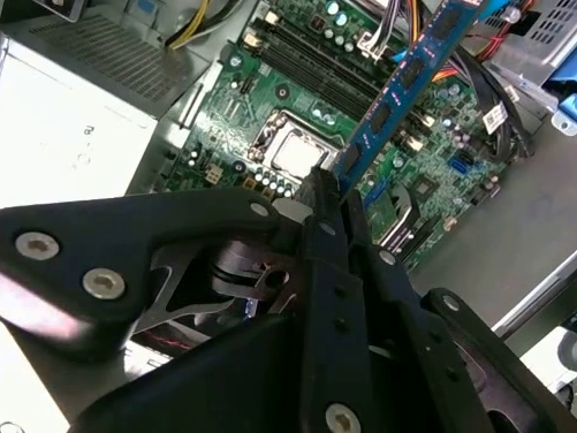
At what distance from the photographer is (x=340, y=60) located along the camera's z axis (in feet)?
1.132

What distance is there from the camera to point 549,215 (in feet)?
1.041

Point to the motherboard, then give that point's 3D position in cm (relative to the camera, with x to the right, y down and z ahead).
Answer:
(310, 107), at (1.8, -8.7, 37.0)

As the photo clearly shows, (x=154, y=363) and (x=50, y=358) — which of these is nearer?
(x=50, y=358)

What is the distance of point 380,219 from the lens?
0.359 m

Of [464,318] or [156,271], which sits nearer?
[156,271]

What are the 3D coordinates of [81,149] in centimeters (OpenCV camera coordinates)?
(-11.0, -3.6, 24.3)

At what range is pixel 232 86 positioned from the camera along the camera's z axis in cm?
35.8

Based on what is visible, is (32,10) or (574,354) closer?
(32,10)

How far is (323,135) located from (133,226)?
304 millimetres

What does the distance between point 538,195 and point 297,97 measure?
199 millimetres

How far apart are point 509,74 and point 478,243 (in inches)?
5.91

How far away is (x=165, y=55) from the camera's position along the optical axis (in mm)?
323

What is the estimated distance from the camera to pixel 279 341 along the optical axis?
82 millimetres

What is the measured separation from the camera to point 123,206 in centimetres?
9.2

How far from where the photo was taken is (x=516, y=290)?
299 millimetres

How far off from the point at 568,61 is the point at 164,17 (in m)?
0.278

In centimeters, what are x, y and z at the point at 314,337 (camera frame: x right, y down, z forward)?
(0.5, 2.1, 7.7)
